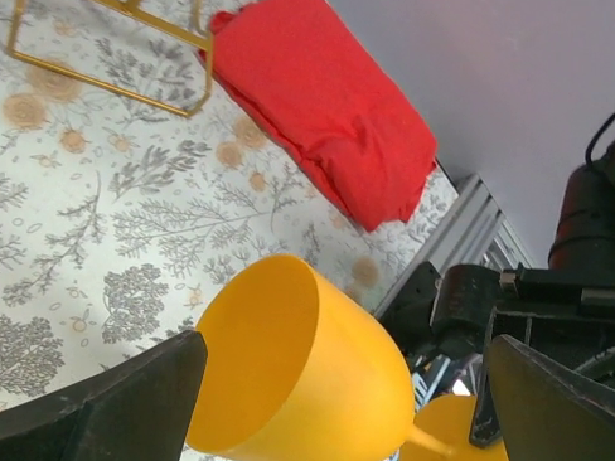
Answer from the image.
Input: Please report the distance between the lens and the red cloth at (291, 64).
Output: 54.6 cm
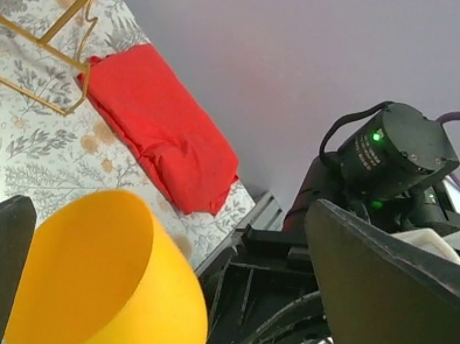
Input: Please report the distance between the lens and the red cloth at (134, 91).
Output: 72.3 cm
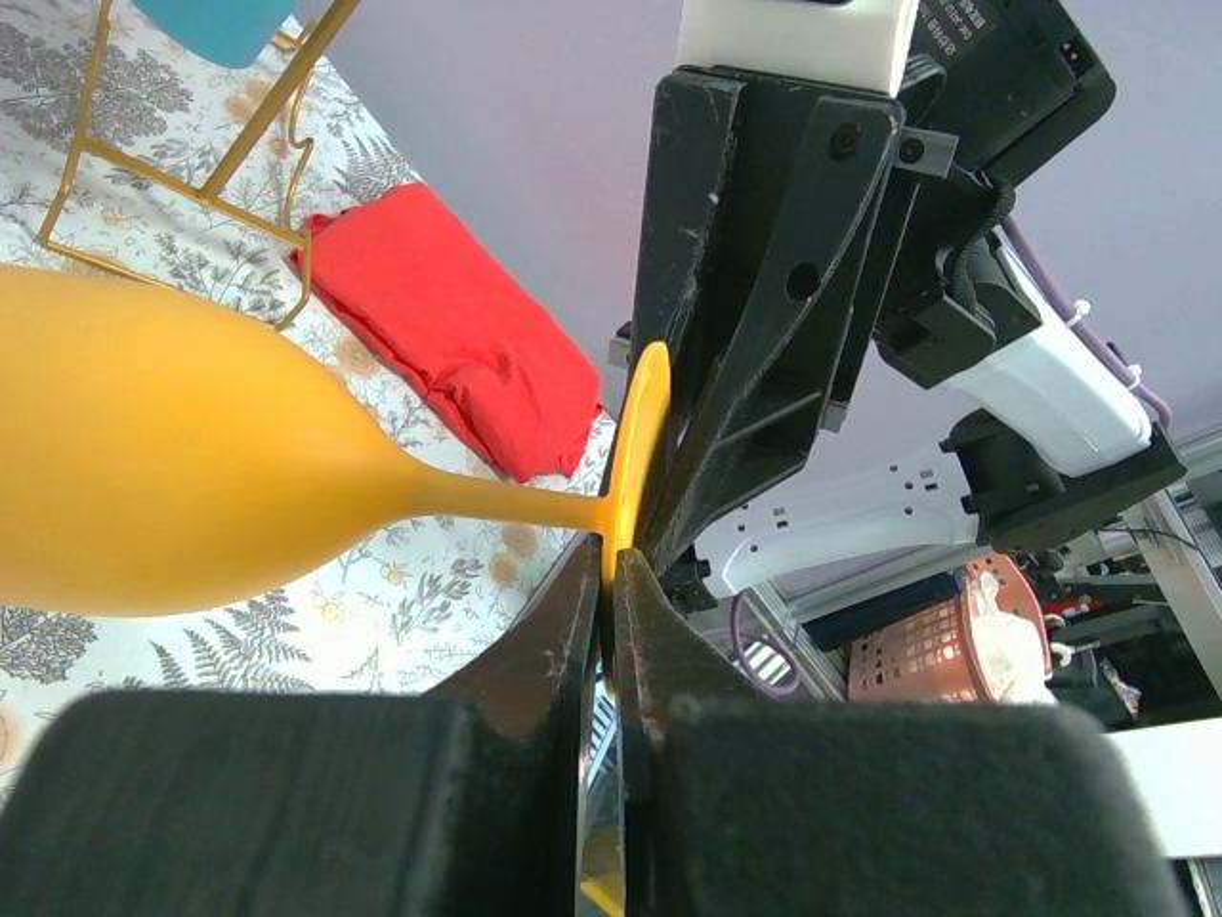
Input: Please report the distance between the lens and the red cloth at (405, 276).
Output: 64.9 cm
